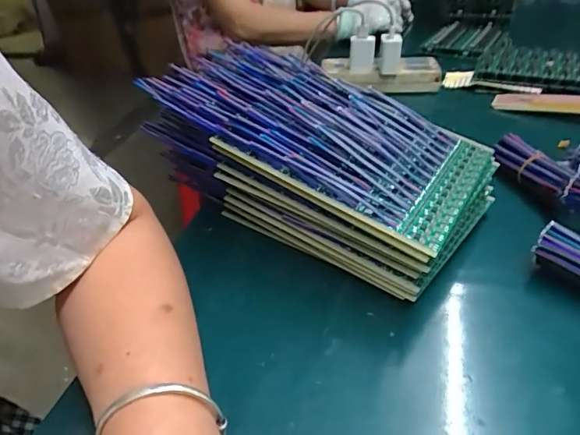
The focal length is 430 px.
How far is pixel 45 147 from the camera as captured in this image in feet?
0.743

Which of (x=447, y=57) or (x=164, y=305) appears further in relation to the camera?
(x=447, y=57)

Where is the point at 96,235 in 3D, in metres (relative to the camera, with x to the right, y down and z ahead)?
(-0.123, 0.012, 0.275)

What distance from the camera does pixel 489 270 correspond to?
373 millimetres

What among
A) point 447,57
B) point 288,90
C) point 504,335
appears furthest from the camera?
point 447,57

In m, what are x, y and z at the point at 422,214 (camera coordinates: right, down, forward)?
(0.098, -0.002, 0.320)

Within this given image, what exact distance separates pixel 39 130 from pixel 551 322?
1.206 feet

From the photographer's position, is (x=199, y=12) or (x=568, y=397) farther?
(x=199, y=12)

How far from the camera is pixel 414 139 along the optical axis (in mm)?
399

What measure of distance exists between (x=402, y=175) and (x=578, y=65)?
0.571 m

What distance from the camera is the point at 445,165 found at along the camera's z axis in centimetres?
37.5

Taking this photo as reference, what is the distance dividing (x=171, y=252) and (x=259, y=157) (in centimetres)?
10.0

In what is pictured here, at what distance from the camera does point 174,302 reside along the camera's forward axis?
0.271 metres

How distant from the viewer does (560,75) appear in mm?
716

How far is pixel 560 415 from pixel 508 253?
15.4 centimetres

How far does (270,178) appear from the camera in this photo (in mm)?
342

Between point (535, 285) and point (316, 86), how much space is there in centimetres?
26.2

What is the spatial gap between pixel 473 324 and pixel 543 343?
0.163ft

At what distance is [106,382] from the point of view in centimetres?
23.4

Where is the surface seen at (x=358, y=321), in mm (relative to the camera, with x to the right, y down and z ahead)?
(52, 79, 330)

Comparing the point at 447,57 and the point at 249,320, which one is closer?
the point at 249,320

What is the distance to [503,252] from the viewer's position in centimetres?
39.1

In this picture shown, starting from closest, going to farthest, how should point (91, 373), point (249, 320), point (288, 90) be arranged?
point (91, 373)
point (249, 320)
point (288, 90)
